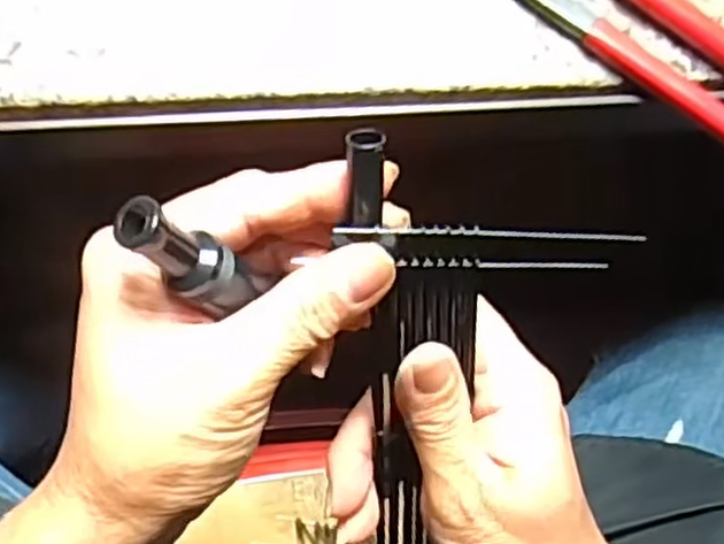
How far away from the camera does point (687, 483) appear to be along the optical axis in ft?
1.609

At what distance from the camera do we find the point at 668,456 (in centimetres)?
49.5

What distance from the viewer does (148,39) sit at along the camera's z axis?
0.325 metres

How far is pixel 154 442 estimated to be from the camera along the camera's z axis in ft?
0.682

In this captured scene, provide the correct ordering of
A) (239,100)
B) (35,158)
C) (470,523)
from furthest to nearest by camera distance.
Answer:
(35,158)
(239,100)
(470,523)

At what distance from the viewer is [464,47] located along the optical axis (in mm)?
337

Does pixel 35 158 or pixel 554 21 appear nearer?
pixel 554 21

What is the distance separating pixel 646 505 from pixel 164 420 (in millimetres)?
370

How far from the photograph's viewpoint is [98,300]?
22.2 cm

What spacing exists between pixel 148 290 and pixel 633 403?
1.315 ft

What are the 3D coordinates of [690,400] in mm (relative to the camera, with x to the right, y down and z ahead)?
(208, 83, 519)

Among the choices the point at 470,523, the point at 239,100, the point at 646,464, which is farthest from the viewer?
the point at 646,464

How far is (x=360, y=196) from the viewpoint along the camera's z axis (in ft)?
0.722

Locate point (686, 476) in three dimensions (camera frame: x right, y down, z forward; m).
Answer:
(0.197, 0.125, 0.492)

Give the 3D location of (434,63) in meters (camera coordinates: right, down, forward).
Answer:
(0.028, -0.080, 0.334)

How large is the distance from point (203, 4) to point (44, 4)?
0.060m

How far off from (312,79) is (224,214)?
0.393 ft

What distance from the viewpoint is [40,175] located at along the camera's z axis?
74.5 centimetres

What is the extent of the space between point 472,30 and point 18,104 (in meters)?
0.177

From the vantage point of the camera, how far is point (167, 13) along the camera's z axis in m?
0.331

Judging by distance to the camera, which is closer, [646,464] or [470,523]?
[470,523]

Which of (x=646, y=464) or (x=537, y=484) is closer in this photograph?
(x=537, y=484)

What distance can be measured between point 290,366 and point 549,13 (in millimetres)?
201
